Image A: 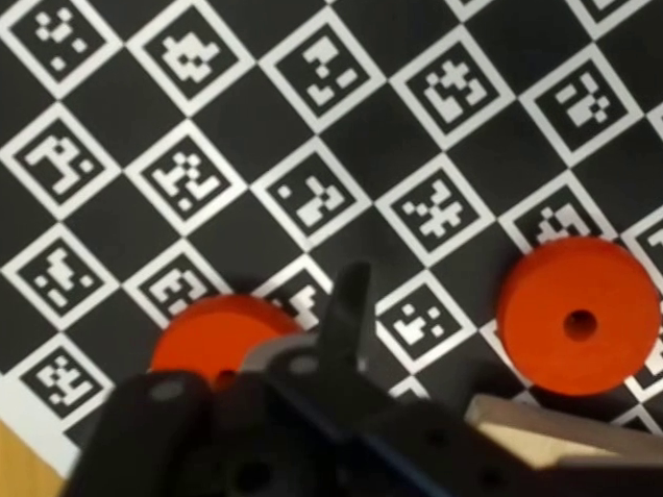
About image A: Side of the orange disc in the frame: right.
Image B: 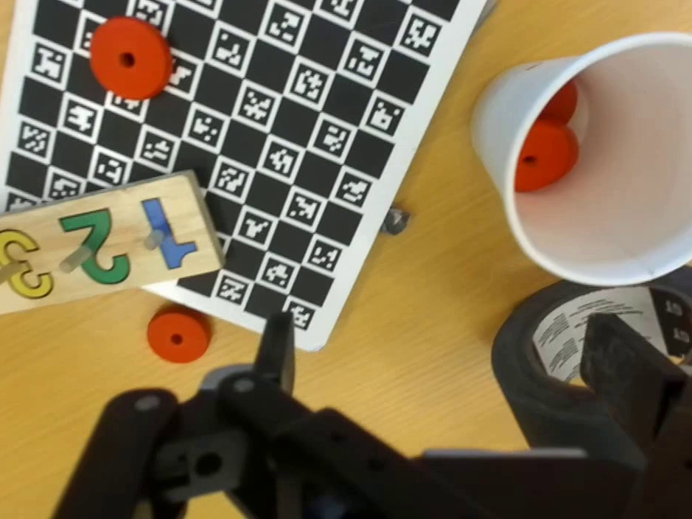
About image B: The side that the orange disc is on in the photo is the left.
